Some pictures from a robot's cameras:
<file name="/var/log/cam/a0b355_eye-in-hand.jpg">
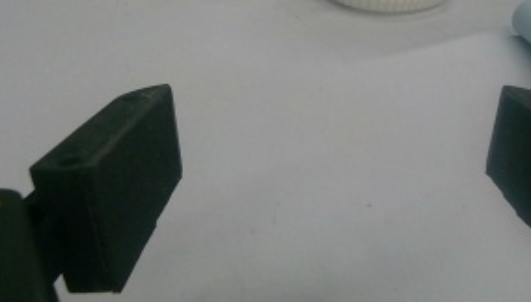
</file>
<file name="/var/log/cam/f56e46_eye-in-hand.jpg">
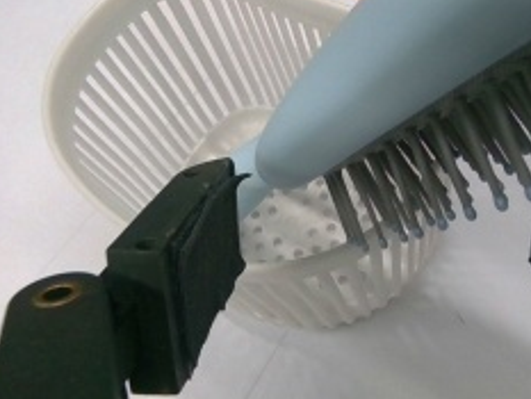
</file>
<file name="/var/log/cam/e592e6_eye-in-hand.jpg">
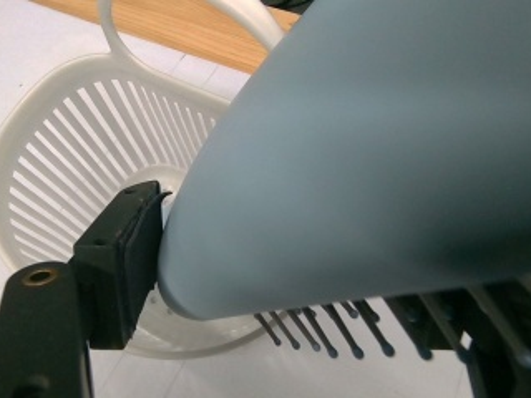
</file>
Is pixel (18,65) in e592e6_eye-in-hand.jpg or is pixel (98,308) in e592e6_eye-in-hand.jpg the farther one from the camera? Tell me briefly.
That would be pixel (18,65) in e592e6_eye-in-hand.jpg.
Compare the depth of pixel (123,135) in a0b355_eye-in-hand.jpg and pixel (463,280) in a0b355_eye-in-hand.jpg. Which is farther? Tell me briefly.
Pixel (463,280) in a0b355_eye-in-hand.jpg sits farther back.
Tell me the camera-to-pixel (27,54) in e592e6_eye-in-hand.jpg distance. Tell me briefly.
0.291 m, roughly.
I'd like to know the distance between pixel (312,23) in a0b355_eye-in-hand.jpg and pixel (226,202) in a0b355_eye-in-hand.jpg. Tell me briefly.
0.176 m or so.
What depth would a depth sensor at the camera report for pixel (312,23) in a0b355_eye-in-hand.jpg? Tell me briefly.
0.298 m or so.
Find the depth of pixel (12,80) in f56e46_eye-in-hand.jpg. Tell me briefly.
I'd say 0.330 m.
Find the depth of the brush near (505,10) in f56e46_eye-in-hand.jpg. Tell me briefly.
I'd estimate 0.050 m.
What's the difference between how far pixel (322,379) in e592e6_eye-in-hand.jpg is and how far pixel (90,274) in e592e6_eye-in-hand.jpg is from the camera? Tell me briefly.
The gap is 0.108 m.
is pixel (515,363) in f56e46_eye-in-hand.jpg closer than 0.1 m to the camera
no
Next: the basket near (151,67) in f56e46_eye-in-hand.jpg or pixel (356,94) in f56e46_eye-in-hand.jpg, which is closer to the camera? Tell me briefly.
Pixel (356,94) in f56e46_eye-in-hand.jpg, it seems.
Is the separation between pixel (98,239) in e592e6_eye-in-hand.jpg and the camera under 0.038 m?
no
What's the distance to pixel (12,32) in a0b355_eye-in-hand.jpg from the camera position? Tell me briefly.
Around 0.284 m.
